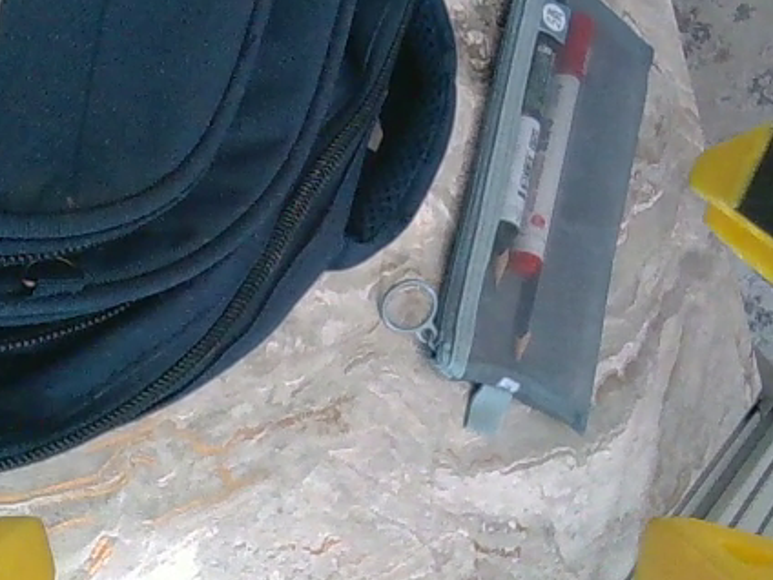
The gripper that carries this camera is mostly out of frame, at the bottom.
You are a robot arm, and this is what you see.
Work out how much the end effector should move sideways and vertically to point at the backpack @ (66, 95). Report lengths in m. No need to be exact. Move 0.05 m left and 0.04 m up.
How far are the tips of the gripper jaws from the zipper @ (330, 161) (m)? No need to be exact. approx 0.13 m
distance camera the pencil case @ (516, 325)
Report lengths in m. No need to be exact. Close to 0.35 m.
gripper to the pencil case: go left or go right? Pretty sure it's right.
How deep is the backpack relative to the fingertips, in the gripper's pointing direction (m)? No need to be exact. Still 0.08 m.
